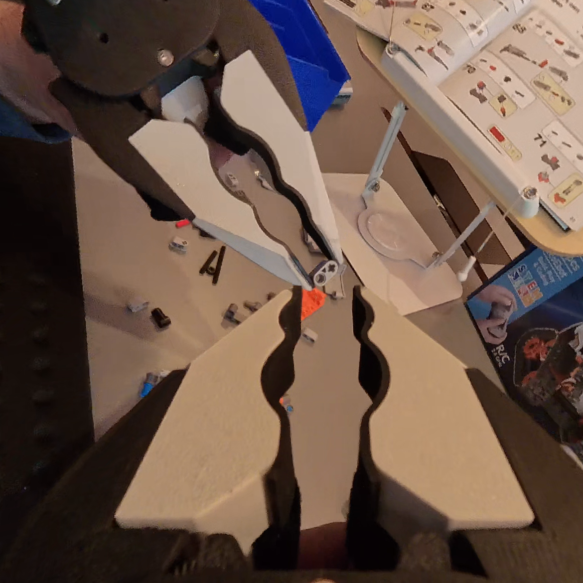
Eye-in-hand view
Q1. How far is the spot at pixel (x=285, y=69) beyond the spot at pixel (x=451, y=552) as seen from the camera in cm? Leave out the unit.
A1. 13.7

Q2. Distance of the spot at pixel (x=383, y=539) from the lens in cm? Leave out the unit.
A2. 25.9

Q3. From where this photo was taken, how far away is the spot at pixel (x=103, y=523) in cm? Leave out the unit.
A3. 6.2

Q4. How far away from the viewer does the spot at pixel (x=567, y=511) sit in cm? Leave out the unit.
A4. 5.8

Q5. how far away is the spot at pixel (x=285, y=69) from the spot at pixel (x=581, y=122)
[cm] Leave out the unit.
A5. 30.8

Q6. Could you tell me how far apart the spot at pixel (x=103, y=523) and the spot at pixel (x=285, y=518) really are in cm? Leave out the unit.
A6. 22.1

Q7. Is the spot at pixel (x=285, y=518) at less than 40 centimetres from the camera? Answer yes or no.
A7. Yes.

